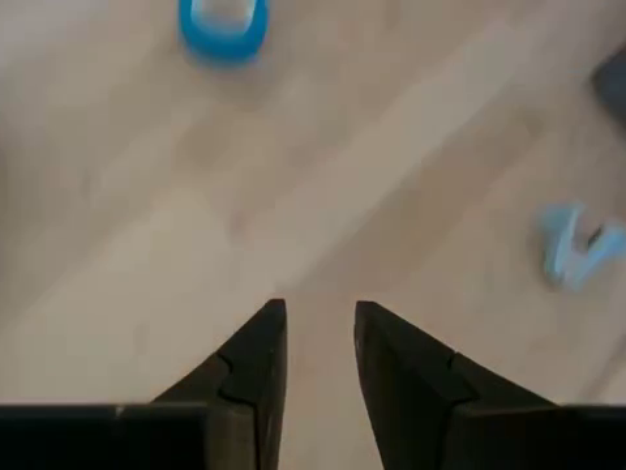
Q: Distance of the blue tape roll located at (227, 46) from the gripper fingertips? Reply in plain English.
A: Right now, the blue tape roll located at (227, 46) is 23.5cm from the gripper tips.
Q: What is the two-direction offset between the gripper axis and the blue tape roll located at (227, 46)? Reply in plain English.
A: The sideways and vertical offset from the gripper's axis to the blue tape roll located at (227, 46) is 4.5cm left and 8.1cm up.
